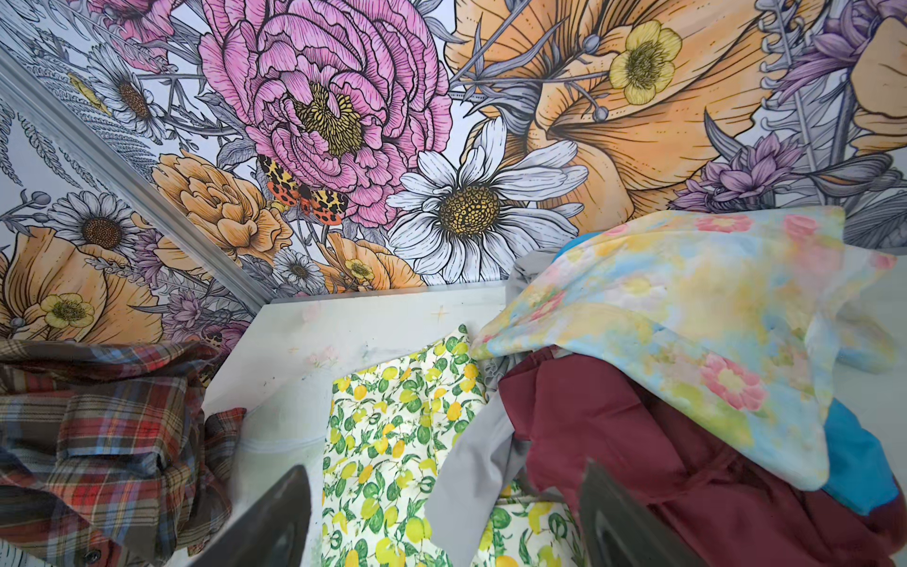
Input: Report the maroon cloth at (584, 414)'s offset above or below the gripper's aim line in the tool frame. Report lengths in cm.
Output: 10.5 down
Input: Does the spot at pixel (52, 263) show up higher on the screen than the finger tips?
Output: yes
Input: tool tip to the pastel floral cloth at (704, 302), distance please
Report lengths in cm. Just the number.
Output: 28.6
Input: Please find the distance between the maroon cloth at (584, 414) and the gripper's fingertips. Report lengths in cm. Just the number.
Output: 20.0
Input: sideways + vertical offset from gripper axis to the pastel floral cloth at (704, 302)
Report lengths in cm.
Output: 22.3 to the right, then 3.4 down
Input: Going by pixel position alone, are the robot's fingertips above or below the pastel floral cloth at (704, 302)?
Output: below
